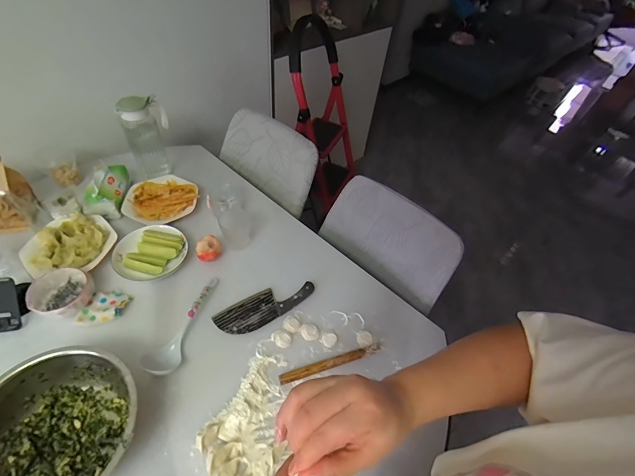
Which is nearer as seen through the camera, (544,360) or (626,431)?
(626,431)

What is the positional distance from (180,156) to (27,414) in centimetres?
79.6

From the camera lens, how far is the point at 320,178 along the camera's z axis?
1610 millimetres

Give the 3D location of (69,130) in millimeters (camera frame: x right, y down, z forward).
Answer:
(-1156, -500, 1510)

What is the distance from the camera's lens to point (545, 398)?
0.299 metres

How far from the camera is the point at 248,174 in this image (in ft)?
3.990

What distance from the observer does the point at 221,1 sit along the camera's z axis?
1328mm

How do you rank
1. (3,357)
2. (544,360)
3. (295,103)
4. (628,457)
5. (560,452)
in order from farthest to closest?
(295,103), (3,357), (544,360), (560,452), (628,457)

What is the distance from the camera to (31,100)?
55.39 inches

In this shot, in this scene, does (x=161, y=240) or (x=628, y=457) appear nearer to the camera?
(x=628, y=457)

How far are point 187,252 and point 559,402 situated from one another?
0.824 meters

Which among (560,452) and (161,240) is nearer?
(560,452)

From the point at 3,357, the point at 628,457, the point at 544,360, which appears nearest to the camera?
the point at 628,457

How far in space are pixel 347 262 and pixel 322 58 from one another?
1154 mm

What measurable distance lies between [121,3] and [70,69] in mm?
363

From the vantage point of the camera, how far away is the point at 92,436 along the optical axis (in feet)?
1.967

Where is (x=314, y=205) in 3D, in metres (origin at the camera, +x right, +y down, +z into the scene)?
(-0.016, -0.170, 1.706)

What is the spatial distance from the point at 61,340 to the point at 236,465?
513 mm

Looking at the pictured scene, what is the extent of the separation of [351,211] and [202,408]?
62.7 centimetres

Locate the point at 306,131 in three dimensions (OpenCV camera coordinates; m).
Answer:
(-0.047, -0.450, 1.375)

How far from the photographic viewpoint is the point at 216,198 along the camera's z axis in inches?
41.46

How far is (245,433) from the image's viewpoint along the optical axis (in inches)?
24.48

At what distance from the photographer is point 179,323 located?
73.1cm
